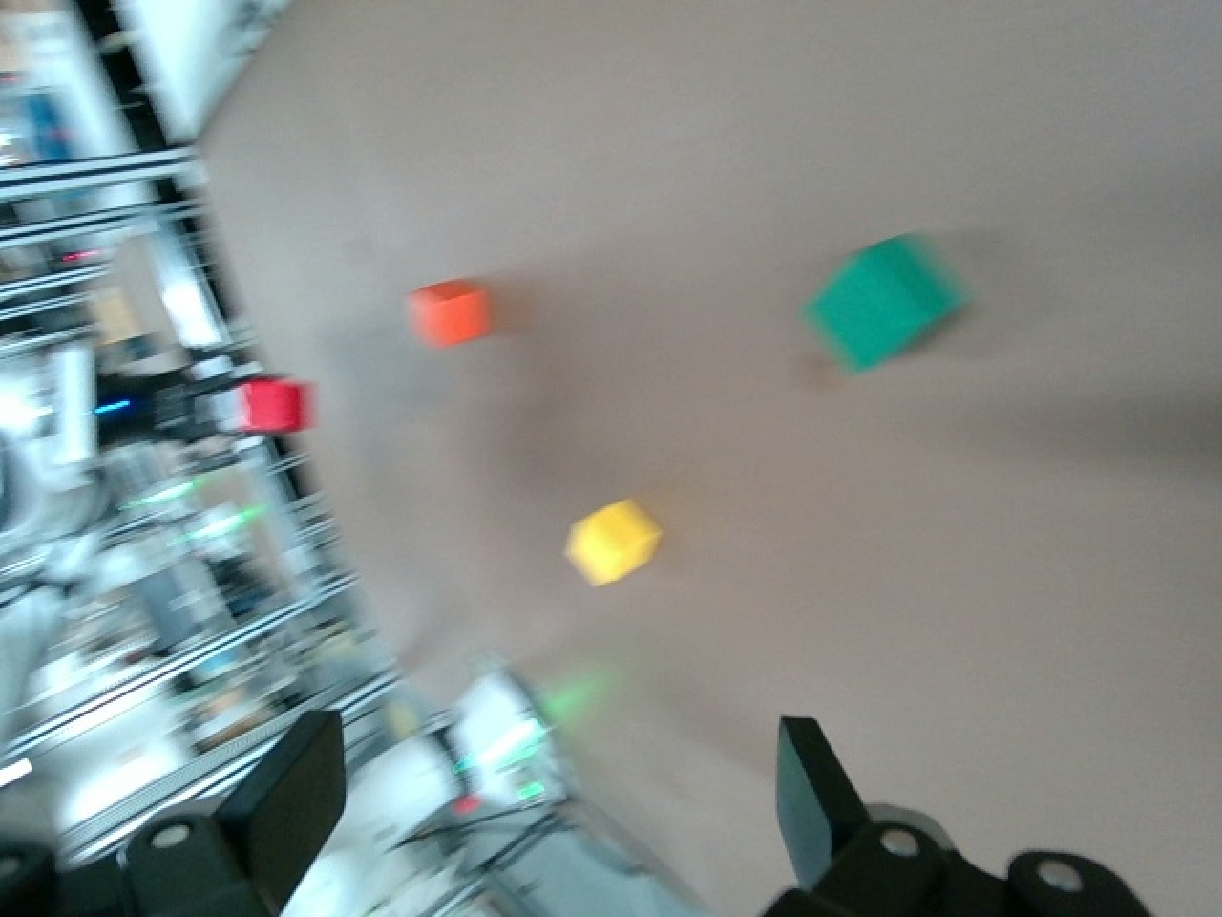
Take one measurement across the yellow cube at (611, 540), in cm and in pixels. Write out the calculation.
Actual size ≈ 6.5 cm
Edge pixels: (594, 512), (630, 571)
Size in pixels = √((630 - 594)² + (571 - 512)²) = 69 px
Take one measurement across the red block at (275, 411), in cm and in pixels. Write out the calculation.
Actual size ≈ 3.6 cm
Edge pixels: (275, 379), (275, 432)
Size in pixels = 432 - 379 = 53 px
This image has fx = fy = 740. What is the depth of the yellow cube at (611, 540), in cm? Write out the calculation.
Depth = focal length · actual size / size in pixels = 740 · 6.5 / 69 = 69.7 cm
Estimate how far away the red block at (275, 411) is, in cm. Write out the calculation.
Depth = focal length · actual size / size in pixels = 740 · 3.6 / 53 = 50.3 cm
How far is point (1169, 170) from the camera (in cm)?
30.6
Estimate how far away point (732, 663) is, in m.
0.684
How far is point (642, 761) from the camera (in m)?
0.906
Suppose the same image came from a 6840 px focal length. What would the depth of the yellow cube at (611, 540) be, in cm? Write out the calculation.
Depth = focal length · actual size / size in pixels = 6840 · 6.5 / 69 = 644.3 cm
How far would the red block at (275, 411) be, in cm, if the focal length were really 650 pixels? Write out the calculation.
Depth = focal length · actual size / size in pixels = 650 · 3.6 / 53 = 44.2 cm
